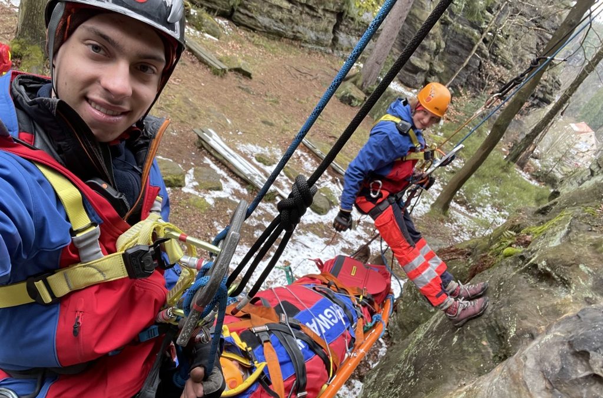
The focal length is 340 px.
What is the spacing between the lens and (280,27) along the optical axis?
1361 centimetres

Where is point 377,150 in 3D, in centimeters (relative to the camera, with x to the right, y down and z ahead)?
(88, -56, 389)

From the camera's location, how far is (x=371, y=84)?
45.0ft

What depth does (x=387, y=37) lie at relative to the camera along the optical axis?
495 inches

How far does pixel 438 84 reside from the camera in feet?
14.0

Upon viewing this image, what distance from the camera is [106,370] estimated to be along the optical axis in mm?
1441

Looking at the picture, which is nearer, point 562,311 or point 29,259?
point 29,259

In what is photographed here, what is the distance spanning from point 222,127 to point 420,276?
5.48m

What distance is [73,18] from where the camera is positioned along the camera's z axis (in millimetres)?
1257

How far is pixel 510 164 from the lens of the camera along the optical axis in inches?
525

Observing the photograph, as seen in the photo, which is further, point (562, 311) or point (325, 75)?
point (325, 75)

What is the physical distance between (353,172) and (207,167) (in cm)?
317

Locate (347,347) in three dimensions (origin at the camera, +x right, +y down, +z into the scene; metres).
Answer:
(0.39, 1.28, 2.92)

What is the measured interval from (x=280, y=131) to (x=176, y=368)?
7.62 m

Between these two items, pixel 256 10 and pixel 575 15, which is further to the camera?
pixel 256 10

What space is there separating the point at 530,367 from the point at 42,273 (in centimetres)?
208

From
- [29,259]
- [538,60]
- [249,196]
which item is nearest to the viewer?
[29,259]

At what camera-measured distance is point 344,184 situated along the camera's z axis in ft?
13.9

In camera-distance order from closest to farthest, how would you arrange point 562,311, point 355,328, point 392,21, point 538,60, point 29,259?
point 29,259, point 562,311, point 355,328, point 538,60, point 392,21

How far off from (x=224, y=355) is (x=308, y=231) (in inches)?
161

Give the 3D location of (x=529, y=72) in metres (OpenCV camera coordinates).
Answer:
(3.36, -1.86, 4.96)

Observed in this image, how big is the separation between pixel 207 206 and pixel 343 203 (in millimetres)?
2272

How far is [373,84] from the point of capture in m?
13.7
